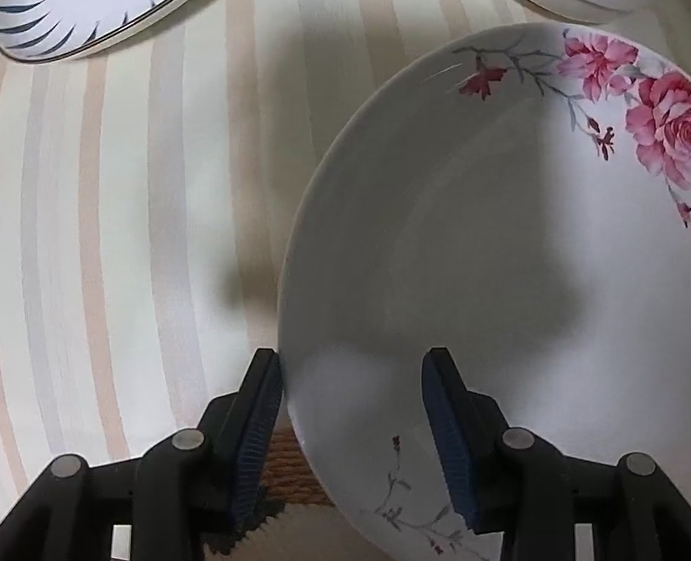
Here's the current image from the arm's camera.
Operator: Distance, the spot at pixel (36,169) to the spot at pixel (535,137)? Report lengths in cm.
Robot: Approximately 26.1 cm.
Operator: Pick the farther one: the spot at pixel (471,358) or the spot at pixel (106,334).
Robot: The spot at pixel (106,334).
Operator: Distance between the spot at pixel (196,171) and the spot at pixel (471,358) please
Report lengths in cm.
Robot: Approximately 15.0 cm.
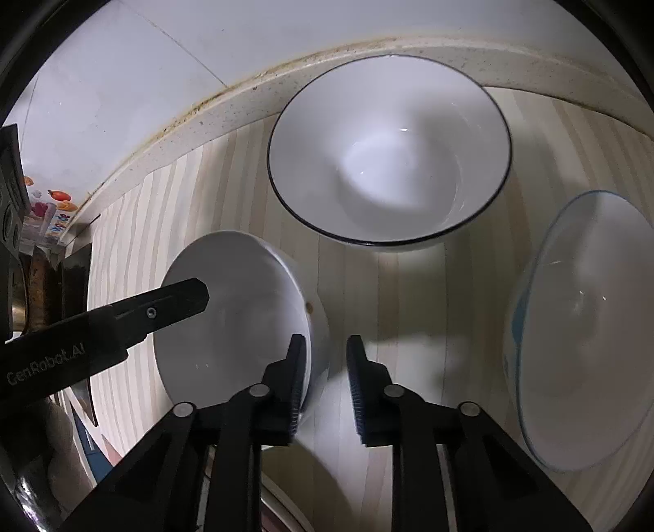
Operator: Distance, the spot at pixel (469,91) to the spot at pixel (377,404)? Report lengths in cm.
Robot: Approximately 13.4 cm.
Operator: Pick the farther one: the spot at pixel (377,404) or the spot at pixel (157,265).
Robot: The spot at pixel (157,265).
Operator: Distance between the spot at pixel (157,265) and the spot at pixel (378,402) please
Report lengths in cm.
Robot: Approximately 24.4 cm.
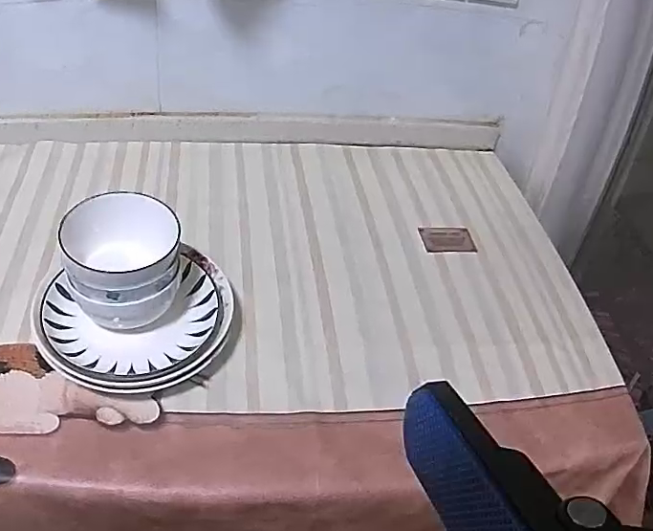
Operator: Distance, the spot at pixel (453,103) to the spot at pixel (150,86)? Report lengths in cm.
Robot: Approximately 48.5 cm.
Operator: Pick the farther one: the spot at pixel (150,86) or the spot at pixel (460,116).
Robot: The spot at pixel (460,116).
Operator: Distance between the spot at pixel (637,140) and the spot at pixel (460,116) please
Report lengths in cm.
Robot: Approximately 30.6 cm.
